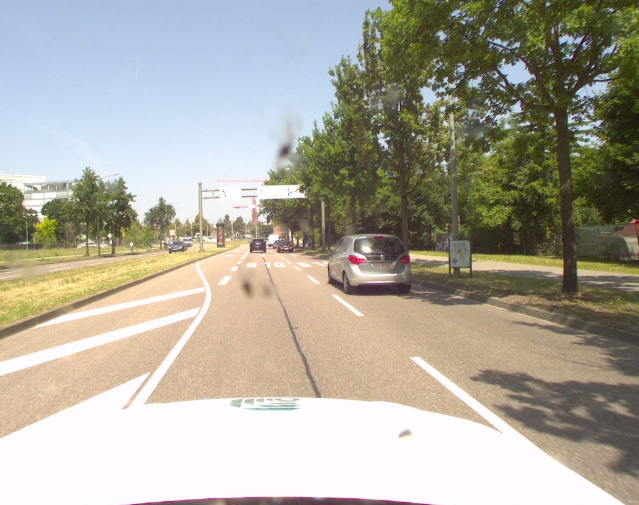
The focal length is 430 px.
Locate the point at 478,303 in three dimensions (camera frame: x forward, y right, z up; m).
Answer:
(10.07, 3.36, -1.08)

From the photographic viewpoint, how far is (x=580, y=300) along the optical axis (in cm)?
927

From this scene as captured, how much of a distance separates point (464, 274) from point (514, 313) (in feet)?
22.8

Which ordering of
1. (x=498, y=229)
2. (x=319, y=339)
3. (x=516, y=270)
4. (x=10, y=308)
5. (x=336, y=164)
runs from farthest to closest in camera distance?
(x=498, y=229) > (x=336, y=164) > (x=516, y=270) > (x=10, y=308) > (x=319, y=339)

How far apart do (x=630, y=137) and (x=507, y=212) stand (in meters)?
10.6

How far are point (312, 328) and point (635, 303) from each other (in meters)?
6.30

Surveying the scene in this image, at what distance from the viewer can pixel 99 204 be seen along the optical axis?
51741 mm

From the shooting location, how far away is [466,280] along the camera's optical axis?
43.9 feet

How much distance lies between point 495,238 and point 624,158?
55.4 ft

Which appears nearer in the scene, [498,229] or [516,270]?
[516,270]

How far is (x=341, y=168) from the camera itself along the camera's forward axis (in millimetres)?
29924

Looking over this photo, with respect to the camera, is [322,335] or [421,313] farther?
[421,313]

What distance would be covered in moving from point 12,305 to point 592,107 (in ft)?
45.9

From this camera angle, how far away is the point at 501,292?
34.5ft

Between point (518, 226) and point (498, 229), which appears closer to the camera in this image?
point (518, 226)

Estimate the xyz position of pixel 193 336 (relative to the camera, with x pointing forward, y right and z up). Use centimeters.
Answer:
(660, -200, -131)

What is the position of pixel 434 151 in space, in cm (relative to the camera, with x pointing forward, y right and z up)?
(1787, 442, 399)

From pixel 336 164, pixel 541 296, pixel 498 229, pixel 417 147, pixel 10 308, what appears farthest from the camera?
pixel 498 229

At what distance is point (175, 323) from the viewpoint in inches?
298

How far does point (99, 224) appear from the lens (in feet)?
162

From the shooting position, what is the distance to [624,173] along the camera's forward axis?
18633 millimetres

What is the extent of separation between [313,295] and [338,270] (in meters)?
1.38

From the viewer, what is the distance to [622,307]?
860cm
